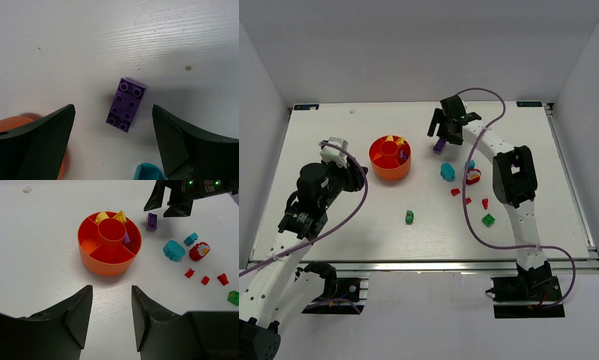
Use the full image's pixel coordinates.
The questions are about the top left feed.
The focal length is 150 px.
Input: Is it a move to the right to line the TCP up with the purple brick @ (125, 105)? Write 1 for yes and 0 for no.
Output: 1
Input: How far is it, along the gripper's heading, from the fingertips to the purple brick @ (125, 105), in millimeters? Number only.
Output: 17
